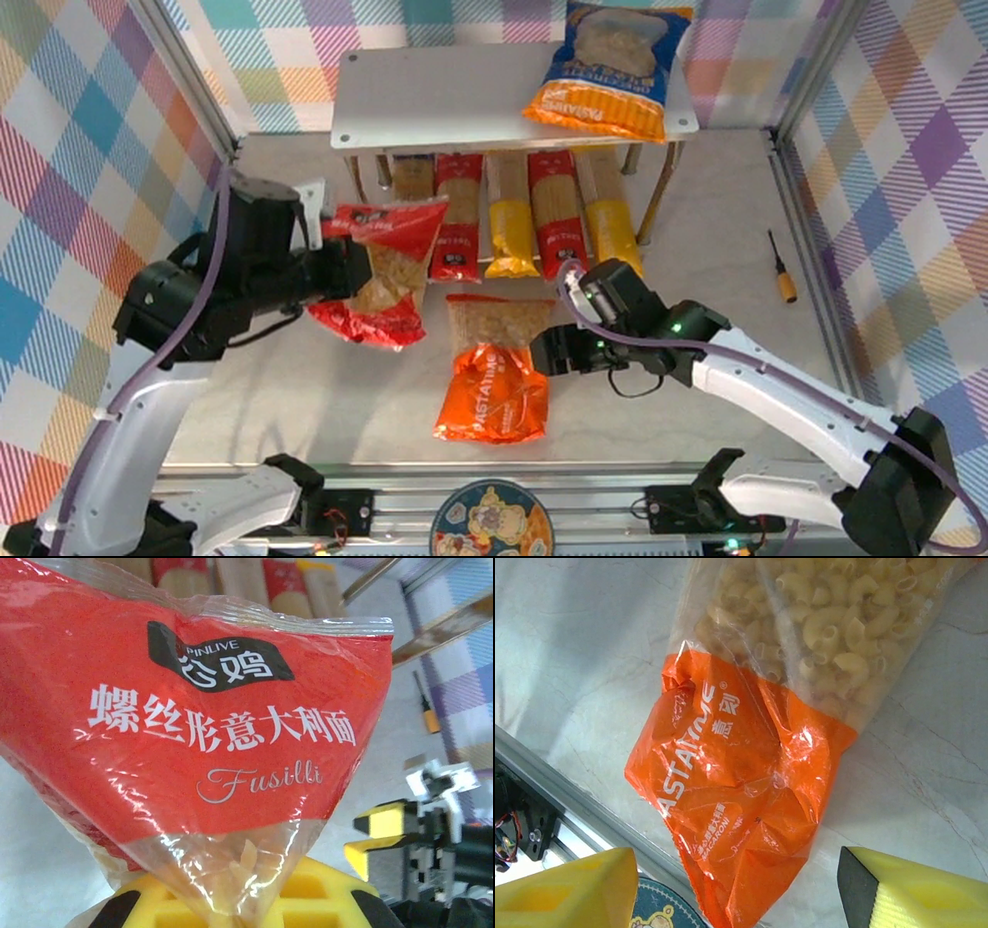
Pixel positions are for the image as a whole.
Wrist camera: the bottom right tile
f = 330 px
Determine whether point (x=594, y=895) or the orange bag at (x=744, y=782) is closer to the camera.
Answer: point (x=594, y=895)
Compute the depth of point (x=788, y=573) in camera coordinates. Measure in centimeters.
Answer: 18.0 cm
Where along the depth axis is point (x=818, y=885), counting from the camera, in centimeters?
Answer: 22.5 cm
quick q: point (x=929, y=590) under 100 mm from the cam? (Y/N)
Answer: N
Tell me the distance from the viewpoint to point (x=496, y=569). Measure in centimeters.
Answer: 41.6 cm
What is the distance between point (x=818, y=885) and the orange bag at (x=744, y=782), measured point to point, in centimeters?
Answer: 8.8 cm
